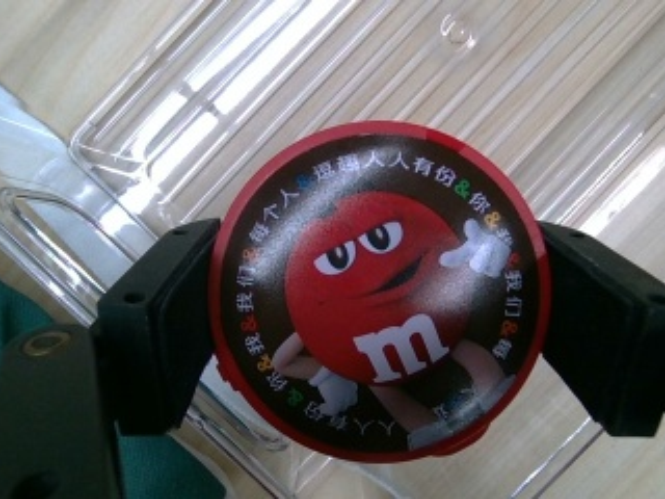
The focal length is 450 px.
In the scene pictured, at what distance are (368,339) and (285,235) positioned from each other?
21 millimetres

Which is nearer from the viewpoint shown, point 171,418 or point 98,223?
point 171,418

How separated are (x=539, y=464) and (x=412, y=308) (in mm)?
132

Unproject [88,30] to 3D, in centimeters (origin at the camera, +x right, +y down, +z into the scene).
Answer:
(-8.9, -8.0, 16.3)

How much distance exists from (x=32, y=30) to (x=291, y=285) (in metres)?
0.162

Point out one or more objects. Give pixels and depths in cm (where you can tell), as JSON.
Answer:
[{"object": "round red candy tin", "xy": [379, 290], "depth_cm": 7.1}, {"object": "clear plastic bin", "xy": [481, 94]}]

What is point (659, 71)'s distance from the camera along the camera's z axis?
16.3cm

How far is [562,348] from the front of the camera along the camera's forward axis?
0.270 feet

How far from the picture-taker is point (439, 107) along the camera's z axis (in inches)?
6.42

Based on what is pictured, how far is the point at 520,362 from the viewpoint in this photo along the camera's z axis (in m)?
0.074

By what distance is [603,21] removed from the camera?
6.43 inches

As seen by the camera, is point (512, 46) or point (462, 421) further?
point (512, 46)

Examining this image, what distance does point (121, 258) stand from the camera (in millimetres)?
163

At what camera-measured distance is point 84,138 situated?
0.535 ft

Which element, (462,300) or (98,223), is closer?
(462,300)

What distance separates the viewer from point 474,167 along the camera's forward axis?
7.2 cm

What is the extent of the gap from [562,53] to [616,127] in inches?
1.34

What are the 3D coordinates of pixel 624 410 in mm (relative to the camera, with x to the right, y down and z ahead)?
(46, 25, 69)
